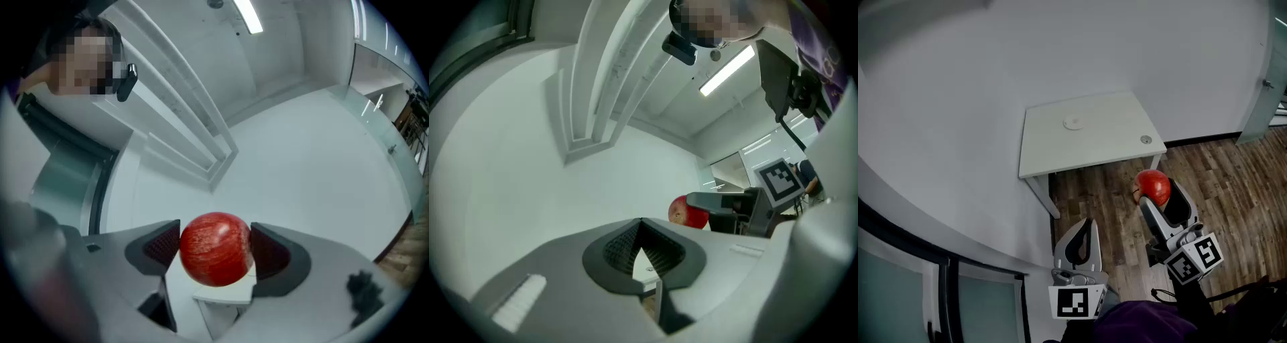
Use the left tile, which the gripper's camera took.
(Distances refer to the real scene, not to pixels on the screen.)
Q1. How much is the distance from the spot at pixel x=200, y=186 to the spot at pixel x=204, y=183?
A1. 11.5cm

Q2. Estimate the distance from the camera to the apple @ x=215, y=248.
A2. 8.3cm

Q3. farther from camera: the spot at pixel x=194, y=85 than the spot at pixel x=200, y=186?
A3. No

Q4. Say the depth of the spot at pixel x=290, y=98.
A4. 129.0cm

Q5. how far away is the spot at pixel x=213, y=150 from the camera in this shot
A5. 118.4cm

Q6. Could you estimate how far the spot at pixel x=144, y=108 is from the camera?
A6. 61.9cm

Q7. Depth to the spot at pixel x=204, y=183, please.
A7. 120.4cm

